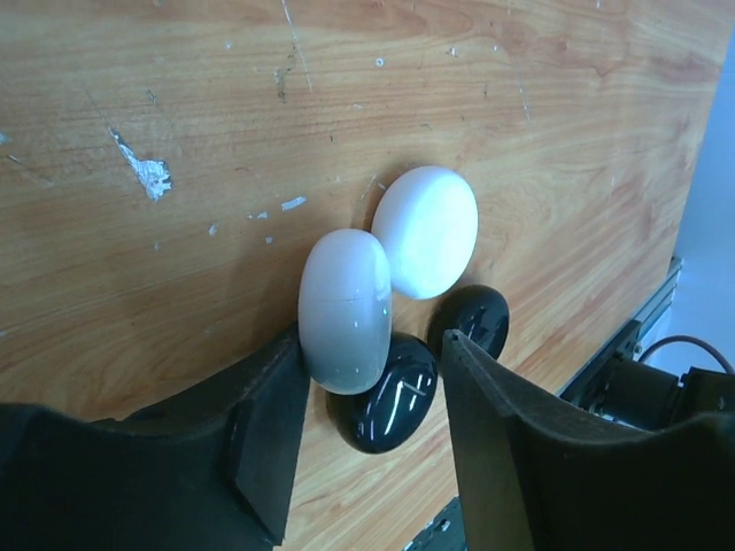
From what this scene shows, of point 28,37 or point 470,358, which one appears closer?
point 28,37

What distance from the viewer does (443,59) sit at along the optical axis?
164 mm

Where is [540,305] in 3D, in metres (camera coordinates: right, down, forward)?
(0.110, 0.018, 0.299)

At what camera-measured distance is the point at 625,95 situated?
30.5cm

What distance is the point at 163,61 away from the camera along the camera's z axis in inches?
3.88

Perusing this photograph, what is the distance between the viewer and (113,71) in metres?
0.092

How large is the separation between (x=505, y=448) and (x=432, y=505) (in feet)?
0.709

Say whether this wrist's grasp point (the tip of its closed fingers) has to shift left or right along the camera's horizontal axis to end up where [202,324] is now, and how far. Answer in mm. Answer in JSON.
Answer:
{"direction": "left", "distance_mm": 47}

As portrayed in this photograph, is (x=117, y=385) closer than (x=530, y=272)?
Yes

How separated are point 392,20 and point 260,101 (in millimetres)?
56

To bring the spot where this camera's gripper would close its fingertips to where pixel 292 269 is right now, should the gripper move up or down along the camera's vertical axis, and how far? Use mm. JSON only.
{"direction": "up", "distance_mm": 22}

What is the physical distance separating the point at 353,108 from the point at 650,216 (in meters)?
0.415

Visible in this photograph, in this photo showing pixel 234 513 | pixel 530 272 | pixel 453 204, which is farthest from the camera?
pixel 530 272

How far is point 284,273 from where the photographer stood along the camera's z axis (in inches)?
5.48

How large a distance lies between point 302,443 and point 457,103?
0.144 meters

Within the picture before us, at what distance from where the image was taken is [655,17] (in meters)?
0.304

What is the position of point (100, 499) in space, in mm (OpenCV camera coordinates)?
(-29, 23, 47)

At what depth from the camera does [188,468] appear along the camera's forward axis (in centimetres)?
6.0

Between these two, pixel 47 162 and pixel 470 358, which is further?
pixel 470 358

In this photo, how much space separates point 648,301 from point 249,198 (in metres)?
0.578

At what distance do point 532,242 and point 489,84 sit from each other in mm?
105

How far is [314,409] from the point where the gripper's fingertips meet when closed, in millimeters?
40

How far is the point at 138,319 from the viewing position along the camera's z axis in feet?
0.363

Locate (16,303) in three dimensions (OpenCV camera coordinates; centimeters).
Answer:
(-7.4, 0.5, 9.2)

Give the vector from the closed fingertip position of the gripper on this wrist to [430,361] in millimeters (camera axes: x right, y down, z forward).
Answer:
(23, 14, 30)

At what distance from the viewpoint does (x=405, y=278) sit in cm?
15.3

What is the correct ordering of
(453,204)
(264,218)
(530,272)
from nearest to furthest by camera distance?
1. (264,218)
2. (453,204)
3. (530,272)
